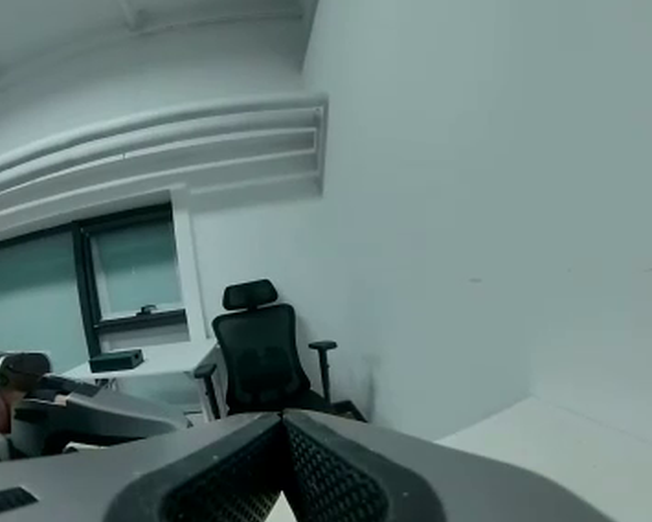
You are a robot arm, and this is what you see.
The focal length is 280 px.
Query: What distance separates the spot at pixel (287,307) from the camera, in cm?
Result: About 173.4 cm from the camera.
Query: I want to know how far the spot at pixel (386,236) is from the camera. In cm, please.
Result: Close to 110.5 cm.
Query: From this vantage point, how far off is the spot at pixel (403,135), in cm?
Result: 86.4 cm.
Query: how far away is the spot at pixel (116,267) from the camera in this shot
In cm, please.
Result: It's roughly 180.7 cm from the lens.
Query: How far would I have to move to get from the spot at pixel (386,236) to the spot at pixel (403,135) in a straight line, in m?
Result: Straight line: 0.389 m.
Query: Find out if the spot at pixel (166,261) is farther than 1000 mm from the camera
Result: yes
